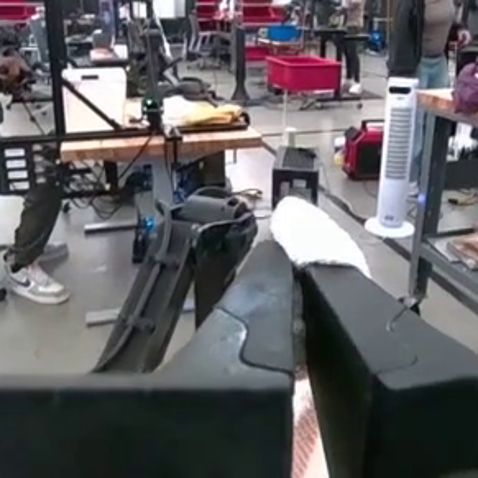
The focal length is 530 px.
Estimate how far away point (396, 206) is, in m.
3.03
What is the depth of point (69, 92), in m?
2.05
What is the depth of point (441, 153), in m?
1.98
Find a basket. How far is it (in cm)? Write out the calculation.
Location: (301, 73)
Edge pixels: (266, 73), (340, 73)
Apparent size = 340 - 266 = 74 px
Actual size ≈ 62.4 cm
Depth = focal length · actual size / apparent size = 530 · 62.4 / 74 = 446.9 cm
